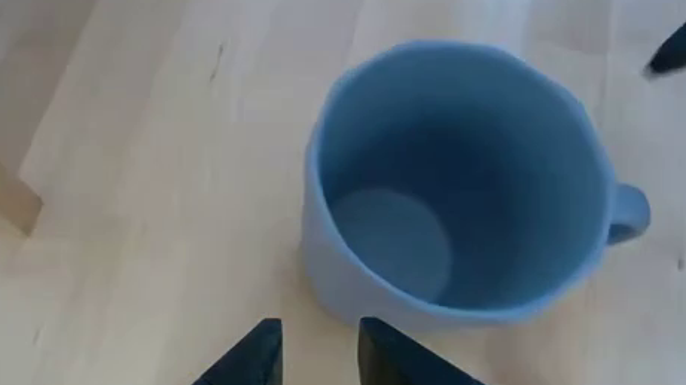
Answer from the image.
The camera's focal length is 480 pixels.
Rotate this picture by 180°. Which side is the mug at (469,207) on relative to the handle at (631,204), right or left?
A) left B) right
B) right
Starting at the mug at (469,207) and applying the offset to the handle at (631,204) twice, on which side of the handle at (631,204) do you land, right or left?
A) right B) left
A) right
